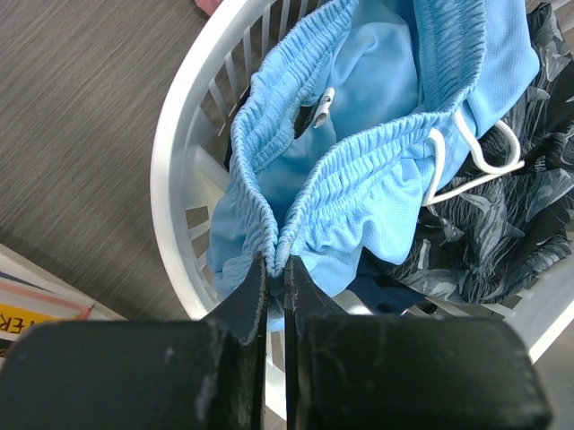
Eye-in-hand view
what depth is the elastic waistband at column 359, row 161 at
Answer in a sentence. Its depth is about 188 mm.
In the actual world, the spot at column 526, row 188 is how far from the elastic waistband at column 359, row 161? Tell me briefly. About 213 mm.
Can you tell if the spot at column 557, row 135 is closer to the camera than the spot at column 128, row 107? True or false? True.
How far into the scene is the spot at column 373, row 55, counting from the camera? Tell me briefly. Roughly 259 mm from the viewpoint.
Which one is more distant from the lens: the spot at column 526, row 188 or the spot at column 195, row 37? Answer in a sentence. It's the spot at column 195, row 37.
